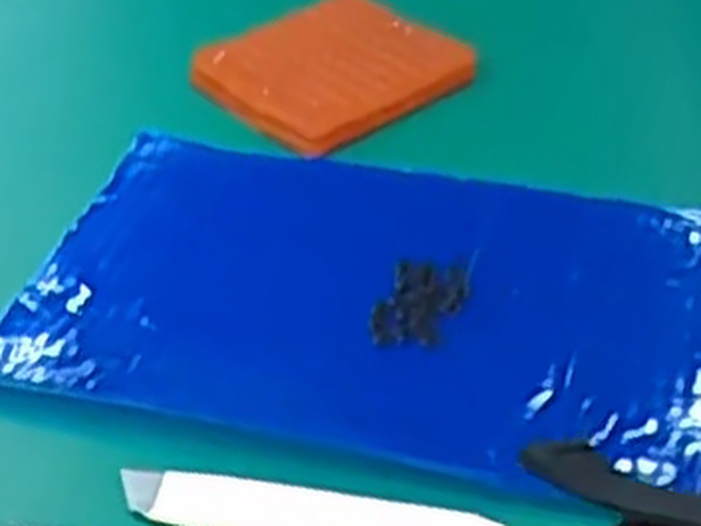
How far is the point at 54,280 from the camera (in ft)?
1.382

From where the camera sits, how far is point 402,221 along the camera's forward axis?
17.16 inches

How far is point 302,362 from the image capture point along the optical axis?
0.389 m

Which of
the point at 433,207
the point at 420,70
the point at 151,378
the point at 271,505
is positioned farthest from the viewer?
the point at 420,70

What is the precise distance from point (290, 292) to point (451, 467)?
0.098 meters

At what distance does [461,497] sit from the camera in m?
0.343

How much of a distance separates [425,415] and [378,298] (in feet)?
0.194

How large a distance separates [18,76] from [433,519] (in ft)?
0.943

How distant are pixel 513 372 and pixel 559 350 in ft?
0.057

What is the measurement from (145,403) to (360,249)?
0.096 meters

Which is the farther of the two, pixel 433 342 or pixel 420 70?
pixel 420 70

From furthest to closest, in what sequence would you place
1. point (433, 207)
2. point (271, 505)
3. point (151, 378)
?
point (433, 207) → point (151, 378) → point (271, 505)

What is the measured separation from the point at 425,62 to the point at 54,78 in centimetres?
15.2

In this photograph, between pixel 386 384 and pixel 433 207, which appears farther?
pixel 433 207

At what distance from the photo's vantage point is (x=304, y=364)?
388 millimetres

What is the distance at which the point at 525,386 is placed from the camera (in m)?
0.383

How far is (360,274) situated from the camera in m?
0.421

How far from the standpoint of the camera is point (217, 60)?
1.703 feet

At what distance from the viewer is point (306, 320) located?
405 mm

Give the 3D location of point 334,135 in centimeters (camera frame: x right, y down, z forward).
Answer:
(-0.6, -4.8, 48.7)

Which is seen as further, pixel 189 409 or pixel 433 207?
pixel 433 207

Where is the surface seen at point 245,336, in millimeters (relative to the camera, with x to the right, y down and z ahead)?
(-32, 23, 394)

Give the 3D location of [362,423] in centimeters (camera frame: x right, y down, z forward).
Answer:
(0.3, 4.5, 36.2)
